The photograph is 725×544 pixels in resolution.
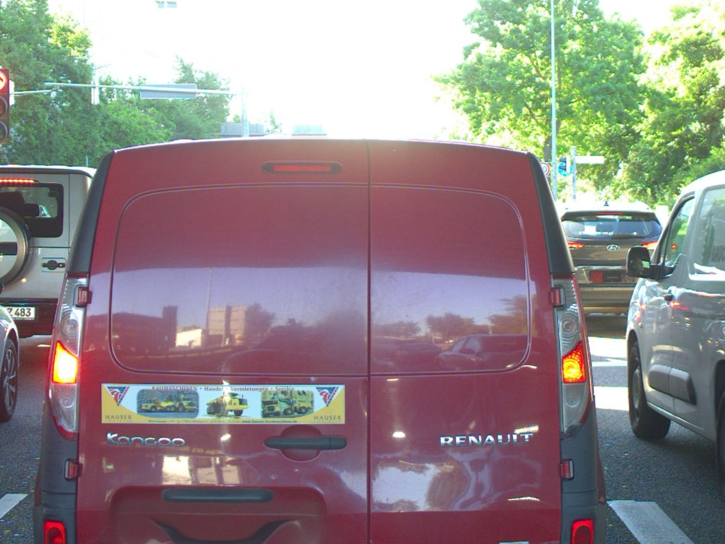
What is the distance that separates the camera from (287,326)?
5.06 meters

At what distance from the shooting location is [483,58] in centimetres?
7419

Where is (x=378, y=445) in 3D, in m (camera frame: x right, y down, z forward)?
(0.05, 0.49, 5.09)

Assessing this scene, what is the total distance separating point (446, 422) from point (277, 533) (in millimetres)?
577

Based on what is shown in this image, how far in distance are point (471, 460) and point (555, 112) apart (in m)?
72.6

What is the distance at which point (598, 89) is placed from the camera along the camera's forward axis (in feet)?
227

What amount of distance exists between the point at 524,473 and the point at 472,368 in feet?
1.11

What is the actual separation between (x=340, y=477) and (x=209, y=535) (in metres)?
0.41

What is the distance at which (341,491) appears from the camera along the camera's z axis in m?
5.08

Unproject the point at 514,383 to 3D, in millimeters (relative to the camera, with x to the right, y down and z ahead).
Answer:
(440, 319, 5118)

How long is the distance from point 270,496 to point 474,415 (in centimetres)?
63

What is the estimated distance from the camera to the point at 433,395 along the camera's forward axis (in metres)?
5.09

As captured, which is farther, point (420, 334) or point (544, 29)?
point (544, 29)

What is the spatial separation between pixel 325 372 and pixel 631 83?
66.3 meters

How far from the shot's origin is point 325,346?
16.6 feet

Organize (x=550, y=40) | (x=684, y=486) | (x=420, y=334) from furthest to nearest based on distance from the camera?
1. (x=550, y=40)
2. (x=684, y=486)
3. (x=420, y=334)

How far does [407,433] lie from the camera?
5.12 meters

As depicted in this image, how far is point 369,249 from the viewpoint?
5158 millimetres

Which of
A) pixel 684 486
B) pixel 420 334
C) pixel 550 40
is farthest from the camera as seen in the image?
pixel 550 40

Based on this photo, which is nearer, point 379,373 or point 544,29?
point 379,373

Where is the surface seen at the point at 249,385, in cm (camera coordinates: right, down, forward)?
(-32, 32, 508)

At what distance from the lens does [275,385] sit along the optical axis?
199 inches
